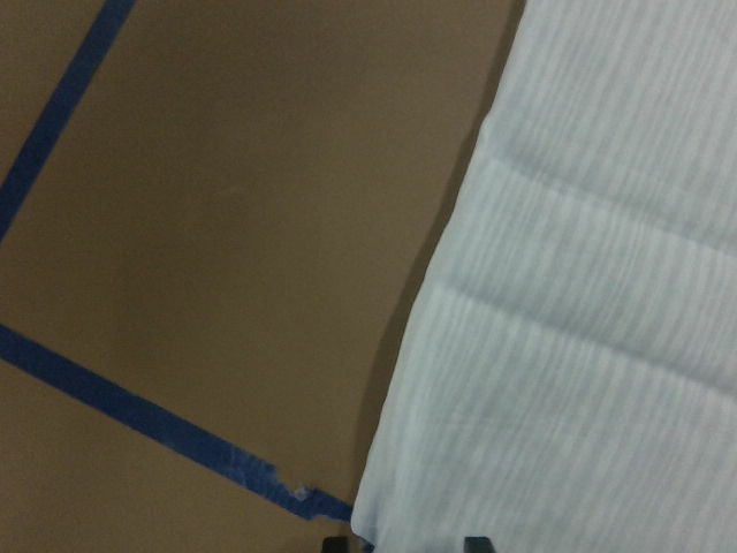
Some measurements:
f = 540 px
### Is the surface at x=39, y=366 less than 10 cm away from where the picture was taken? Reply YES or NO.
NO.

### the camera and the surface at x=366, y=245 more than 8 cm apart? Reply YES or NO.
YES.

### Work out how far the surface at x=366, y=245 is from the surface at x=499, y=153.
5 cm.

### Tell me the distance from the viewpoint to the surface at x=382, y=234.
17 cm.

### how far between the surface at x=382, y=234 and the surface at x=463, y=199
3 cm.

